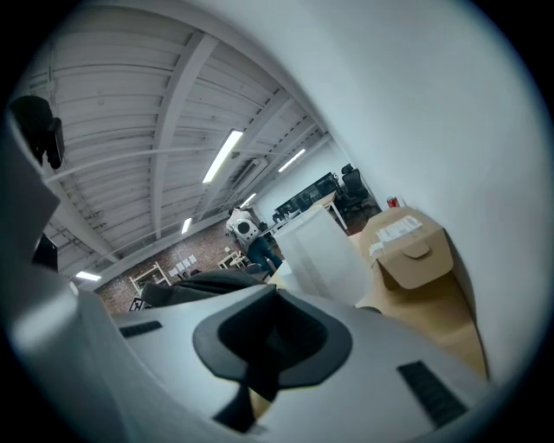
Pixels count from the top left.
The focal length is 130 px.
Could you check which is nearer to the camera, the spot at pixel <196, 243> or the spot at pixel <260, 147>? Answer in a sentence.
Answer: Of the spot at pixel <196, 243> and the spot at pixel <260, 147>, the camera is closer to the spot at pixel <260, 147>.
how far between the spot at pixel <177, 237> and the spot at pixel <161, 169>
(Unit: m) Reply in plain English.
Answer: Straight-line distance, the spot at pixel <177, 237> to the spot at pixel <161, 169>: 3.02 meters.
What's the straight distance from the spot at pixel <260, 147> over to the spot at pixel <292, 182>? (Unit: m) Answer in a sentence.
Answer: The Euclidean distance from the spot at pixel <260, 147> to the spot at pixel <292, 182> measures 1.83 meters.
Q: distance between the spot at pixel <196, 243> and the spot at pixel <379, 261>? (Unit: m) Answer in a sentence.
Answer: Taking depth into account, the spot at pixel <196, 243> and the spot at pixel <379, 261> are 4.94 meters apart.
